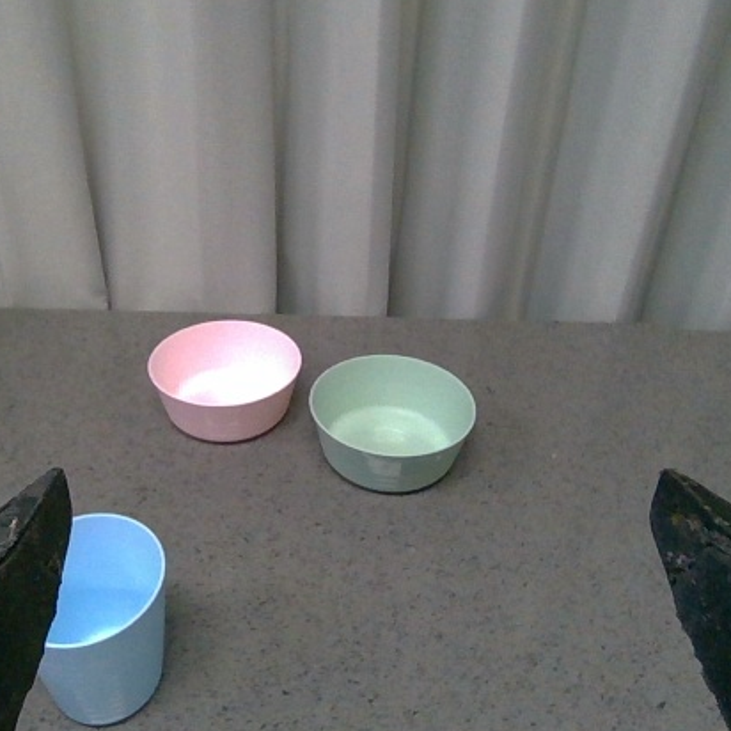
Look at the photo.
Q1. For a two-finger grasp, how wide is the round pink bowl? Give it in centimetres.
A1. 11.3 centimeters.

